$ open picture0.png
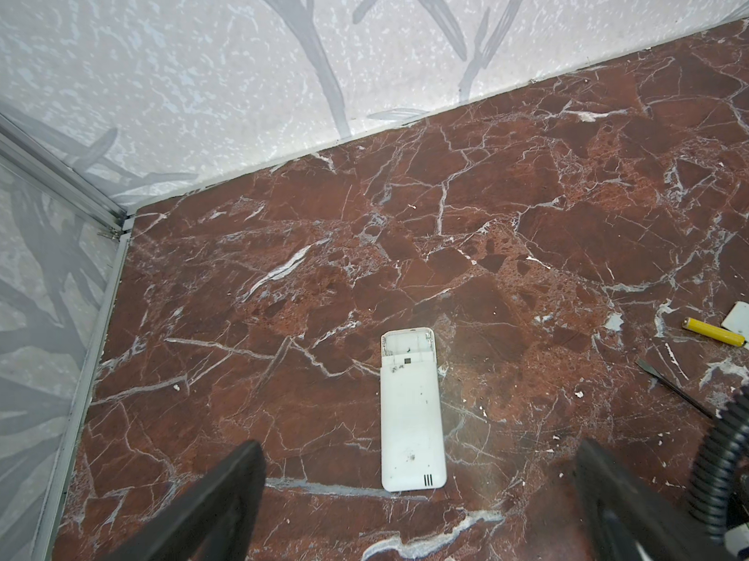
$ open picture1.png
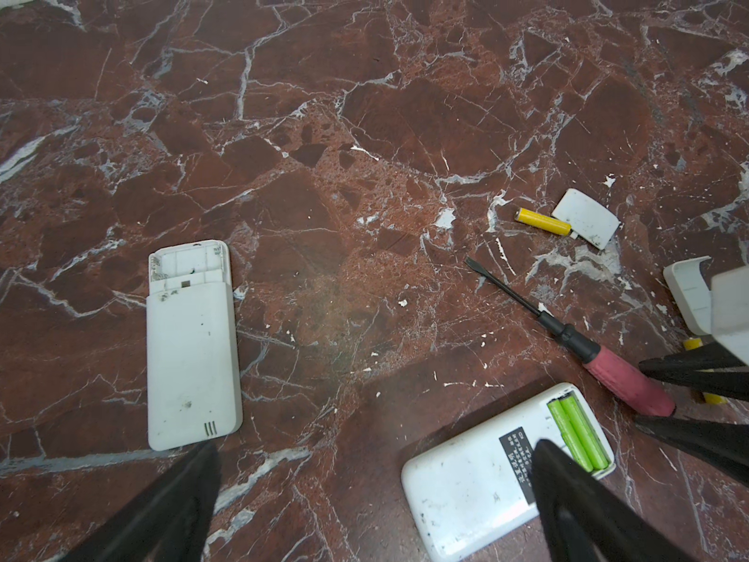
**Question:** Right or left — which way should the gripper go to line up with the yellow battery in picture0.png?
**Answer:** right

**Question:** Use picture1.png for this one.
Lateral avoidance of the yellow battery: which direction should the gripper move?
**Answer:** left

